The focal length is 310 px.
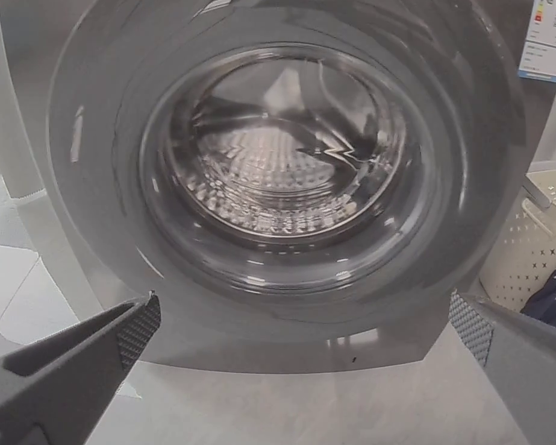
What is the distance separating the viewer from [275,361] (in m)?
0.585

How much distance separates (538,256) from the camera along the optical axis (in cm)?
55.1

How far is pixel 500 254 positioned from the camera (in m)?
0.684

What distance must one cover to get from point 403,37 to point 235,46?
142mm

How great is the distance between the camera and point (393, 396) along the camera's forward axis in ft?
1.939

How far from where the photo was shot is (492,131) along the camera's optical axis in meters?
0.275

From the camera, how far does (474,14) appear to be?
0.652 ft

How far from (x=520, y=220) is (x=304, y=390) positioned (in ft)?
1.904

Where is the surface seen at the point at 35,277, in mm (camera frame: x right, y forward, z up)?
(-664, 767, -184)

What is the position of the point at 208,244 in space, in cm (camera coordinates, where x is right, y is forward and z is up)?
(-9.0, 41.3, -3.0)

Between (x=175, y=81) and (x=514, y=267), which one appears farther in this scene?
(x=514, y=267)

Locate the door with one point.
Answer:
(282,169)

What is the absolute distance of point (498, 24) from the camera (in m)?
0.202

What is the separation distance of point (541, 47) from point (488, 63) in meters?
0.066

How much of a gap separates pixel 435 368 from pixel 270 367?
1.145 ft

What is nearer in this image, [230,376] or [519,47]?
[519,47]

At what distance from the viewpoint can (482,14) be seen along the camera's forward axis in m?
0.198

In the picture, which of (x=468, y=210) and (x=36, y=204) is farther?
(x=36, y=204)
